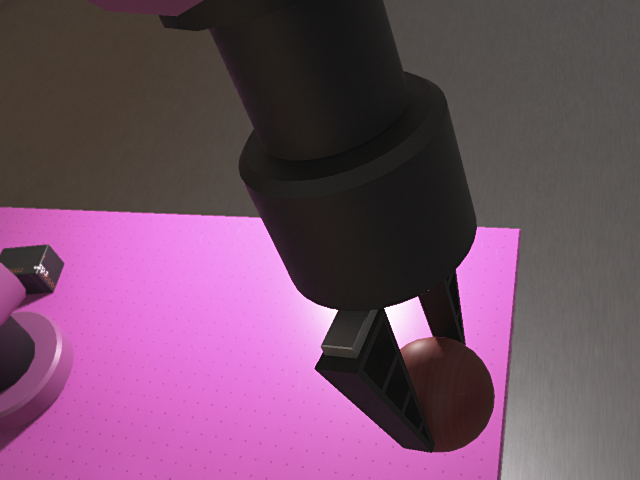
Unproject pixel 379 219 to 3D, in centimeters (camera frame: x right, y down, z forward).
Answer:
(2.0, -0.7, 23.2)

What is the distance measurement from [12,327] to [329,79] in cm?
64.5

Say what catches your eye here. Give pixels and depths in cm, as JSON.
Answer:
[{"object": "box", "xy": [34, 267], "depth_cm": 85.5}]

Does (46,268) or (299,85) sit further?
(46,268)

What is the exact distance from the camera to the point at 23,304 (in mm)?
878

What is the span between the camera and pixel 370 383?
260 millimetres

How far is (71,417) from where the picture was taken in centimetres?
75.4

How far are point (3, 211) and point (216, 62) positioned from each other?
4.768 feet

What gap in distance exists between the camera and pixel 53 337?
0.79m

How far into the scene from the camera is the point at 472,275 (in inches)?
29.78

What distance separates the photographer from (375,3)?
215 mm

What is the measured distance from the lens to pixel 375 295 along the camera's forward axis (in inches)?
9.92

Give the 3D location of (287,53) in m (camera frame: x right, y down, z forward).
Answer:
(-0.010, -0.056, 0.207)

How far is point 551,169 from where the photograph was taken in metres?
1.72

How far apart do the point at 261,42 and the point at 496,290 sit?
0.58 meters

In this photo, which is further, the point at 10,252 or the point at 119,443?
the point at 10,252

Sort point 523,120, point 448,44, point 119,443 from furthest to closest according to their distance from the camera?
point 448,44
point 523,120
point 119,443

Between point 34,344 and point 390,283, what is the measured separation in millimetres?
646
